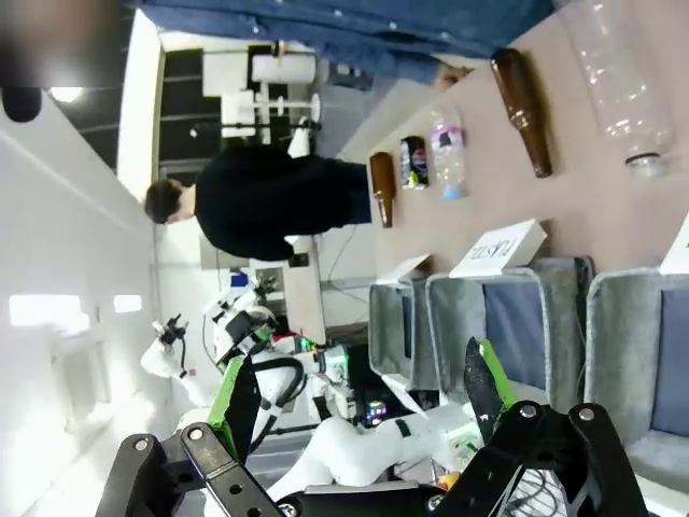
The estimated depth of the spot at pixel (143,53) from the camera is 5.34 meters.
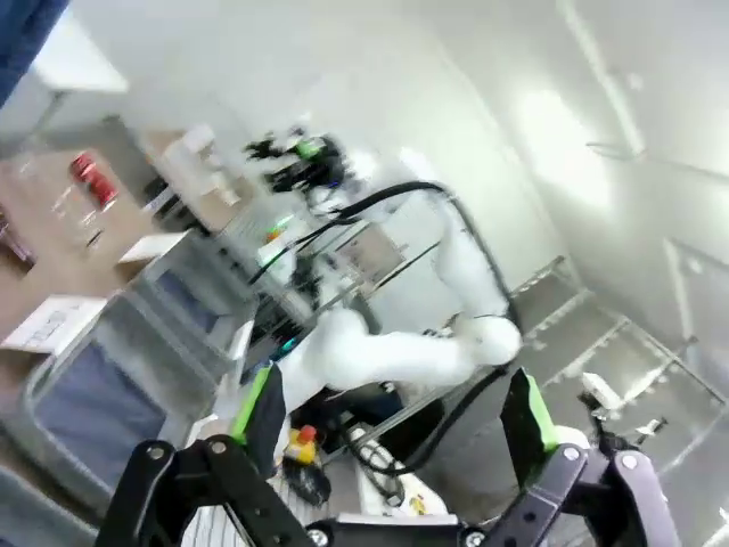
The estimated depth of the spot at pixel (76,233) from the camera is 0.62 meters.
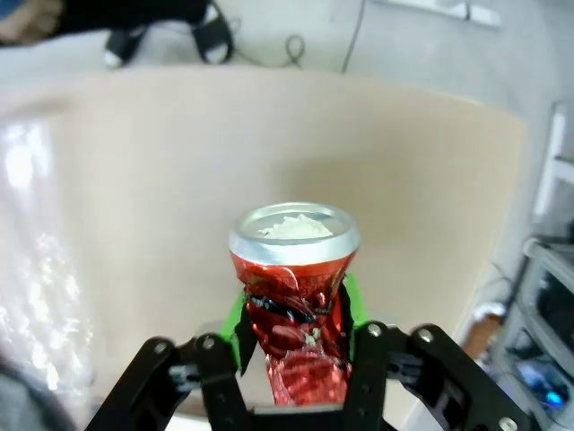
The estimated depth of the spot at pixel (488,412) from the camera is 0.06 meters.
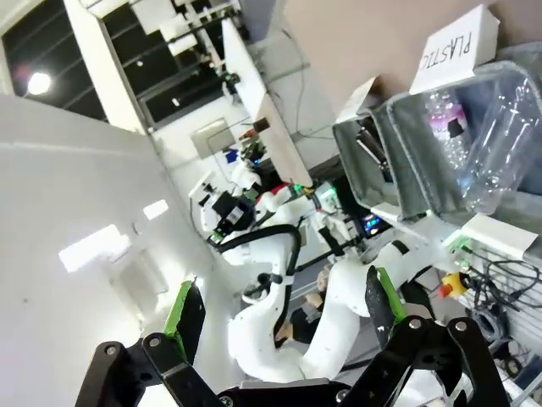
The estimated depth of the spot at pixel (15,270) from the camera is 1.35 meters.
